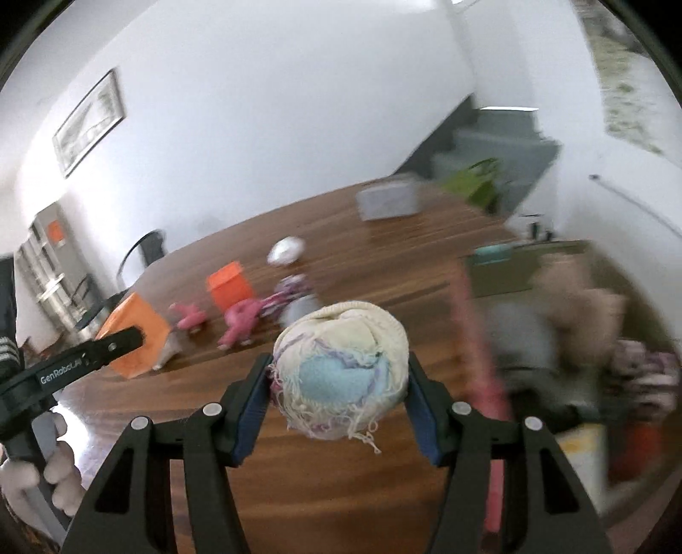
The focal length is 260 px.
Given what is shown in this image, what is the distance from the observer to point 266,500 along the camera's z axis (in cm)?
14.2

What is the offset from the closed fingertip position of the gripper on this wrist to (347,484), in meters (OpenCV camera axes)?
(0.007, 0.097, 0.015)

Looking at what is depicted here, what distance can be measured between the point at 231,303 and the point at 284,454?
0.770 ft

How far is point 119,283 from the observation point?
2274 millimetres

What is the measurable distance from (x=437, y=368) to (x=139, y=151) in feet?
8.317

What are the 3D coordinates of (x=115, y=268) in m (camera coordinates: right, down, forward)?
(-2.478, -0.245, 2.172)

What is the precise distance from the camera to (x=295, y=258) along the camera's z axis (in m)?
0.417

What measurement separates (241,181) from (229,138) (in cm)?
35.8

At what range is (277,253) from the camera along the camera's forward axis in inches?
16.52

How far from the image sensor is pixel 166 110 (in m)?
1.364

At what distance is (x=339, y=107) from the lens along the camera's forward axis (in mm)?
1503

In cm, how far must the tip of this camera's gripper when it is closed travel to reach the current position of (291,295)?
18.0

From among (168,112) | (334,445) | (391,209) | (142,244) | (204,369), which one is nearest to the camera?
(334,445)

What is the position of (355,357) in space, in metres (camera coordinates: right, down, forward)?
(0.007, 0.024, 0.090)

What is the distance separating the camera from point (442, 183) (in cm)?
167.2

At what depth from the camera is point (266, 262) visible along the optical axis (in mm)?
474

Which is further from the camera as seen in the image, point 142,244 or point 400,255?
point 142,244

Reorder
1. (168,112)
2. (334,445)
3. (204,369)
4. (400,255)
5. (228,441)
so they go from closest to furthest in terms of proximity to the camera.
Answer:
(228,441) < (334,445) < (204,369) < (400,255) < (168,112)

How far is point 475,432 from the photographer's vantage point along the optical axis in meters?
0.061

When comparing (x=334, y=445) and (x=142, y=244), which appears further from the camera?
(x=142, y=244)

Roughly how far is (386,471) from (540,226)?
1.229 metres

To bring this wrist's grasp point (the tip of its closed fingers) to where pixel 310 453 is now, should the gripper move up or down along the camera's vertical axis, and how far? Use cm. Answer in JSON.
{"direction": "down", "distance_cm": 8.8}

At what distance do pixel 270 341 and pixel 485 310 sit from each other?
226mm

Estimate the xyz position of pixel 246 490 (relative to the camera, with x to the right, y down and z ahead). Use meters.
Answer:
(-0.069, 0.155, 0.151)

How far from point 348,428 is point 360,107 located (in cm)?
195.1

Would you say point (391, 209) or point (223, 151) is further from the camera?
point (223, 151)

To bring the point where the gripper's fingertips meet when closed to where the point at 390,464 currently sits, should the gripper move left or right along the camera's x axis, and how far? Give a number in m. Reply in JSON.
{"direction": "right", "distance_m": 0.037}
